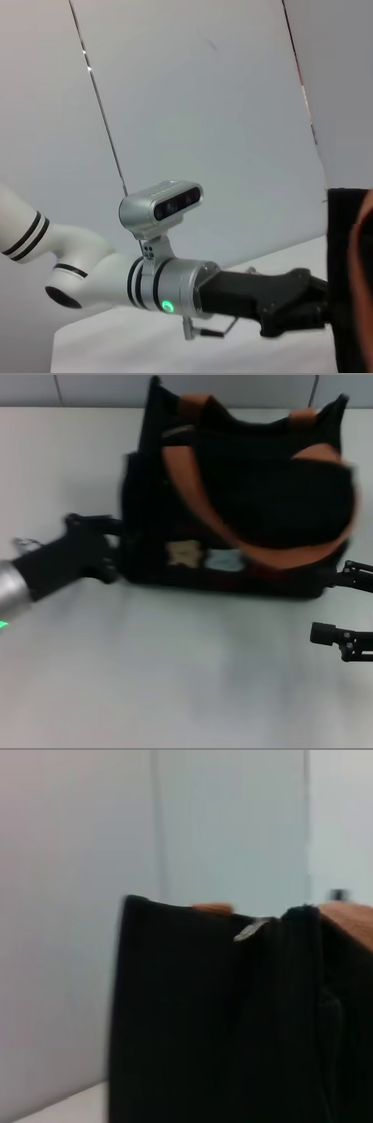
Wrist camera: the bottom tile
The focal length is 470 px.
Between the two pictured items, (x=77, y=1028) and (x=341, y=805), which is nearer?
(x=77, y=1028)

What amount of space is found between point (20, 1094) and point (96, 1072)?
92 millimetres

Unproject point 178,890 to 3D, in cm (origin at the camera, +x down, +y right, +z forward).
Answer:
(-5.8, -1.0, 59.2)

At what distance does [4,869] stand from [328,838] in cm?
61.2

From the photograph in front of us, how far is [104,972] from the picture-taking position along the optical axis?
0.516m

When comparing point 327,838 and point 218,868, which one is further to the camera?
point 327,838

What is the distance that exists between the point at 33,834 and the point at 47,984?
0.469ft

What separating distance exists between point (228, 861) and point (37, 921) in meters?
0.320

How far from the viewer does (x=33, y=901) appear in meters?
0.439

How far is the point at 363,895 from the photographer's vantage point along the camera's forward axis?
0.837 meters

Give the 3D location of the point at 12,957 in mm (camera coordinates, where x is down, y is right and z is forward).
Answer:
(19, -157, 431)

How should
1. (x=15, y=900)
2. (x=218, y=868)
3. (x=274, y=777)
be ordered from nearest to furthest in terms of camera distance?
(x=15, y=900)
(x=218, y=868)
(x=274, y=777)

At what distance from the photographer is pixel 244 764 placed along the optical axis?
0.687 m

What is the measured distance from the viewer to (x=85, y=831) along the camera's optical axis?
1.527 ft

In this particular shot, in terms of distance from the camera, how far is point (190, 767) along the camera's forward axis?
58.9 centimetres

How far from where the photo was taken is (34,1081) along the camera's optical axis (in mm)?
467

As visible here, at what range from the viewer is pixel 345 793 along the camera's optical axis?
2.717 feet

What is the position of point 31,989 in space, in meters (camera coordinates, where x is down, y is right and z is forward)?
(0.050, -0.146, 0.450)

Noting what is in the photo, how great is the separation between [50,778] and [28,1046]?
0.817ft

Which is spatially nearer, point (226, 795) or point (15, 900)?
point (15, 900)

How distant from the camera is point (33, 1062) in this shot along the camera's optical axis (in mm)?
463

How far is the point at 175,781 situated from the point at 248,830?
180 mm

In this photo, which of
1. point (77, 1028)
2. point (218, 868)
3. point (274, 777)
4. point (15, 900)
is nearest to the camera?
point (15, 900)
